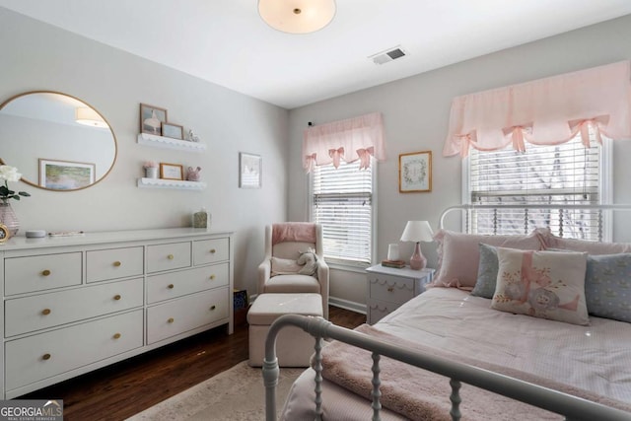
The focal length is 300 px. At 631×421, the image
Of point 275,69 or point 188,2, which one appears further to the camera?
point 275,69

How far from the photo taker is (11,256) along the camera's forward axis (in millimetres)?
1665

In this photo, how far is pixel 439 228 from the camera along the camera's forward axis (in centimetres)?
267

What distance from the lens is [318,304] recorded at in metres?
2.33

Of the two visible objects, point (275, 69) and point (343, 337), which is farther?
point (275, 69)

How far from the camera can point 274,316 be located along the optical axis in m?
2.16

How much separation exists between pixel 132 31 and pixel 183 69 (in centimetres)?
64

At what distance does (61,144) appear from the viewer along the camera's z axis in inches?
88.2

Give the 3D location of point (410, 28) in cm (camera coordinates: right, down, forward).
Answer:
(70, -135, 219)

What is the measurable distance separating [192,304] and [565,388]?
2.45m

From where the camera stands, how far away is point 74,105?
228 centimetres

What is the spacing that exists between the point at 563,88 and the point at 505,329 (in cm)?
187

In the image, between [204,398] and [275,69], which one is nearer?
[204,398]

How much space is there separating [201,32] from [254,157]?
1.54 m

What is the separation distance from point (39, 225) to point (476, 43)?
11.9 ft

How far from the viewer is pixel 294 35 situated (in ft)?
7.46

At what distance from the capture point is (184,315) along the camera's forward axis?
2.47 meters

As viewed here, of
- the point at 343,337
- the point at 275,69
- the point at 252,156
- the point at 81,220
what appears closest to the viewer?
the point at 343,337

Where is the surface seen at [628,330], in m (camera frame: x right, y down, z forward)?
(1.48, 0.57, 1.40)

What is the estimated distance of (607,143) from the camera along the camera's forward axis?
2.09 metres

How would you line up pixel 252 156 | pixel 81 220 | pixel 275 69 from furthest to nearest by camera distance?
pixel 252 156, pixel 275 69, pixel 81 220

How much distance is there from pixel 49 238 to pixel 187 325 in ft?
3.85

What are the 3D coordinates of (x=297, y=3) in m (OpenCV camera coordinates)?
(-0.09, -1.07, 1.53)
